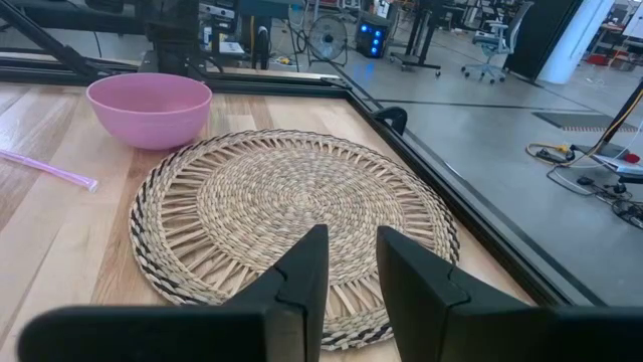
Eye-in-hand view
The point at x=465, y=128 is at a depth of 3.15 metres.
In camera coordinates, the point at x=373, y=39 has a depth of 4.79 metres.
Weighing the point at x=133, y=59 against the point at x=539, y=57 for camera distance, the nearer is the point at x=133, y=59.
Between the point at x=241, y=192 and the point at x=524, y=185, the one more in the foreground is the point at x=241, y=192.
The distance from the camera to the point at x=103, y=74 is 0.61 metres.
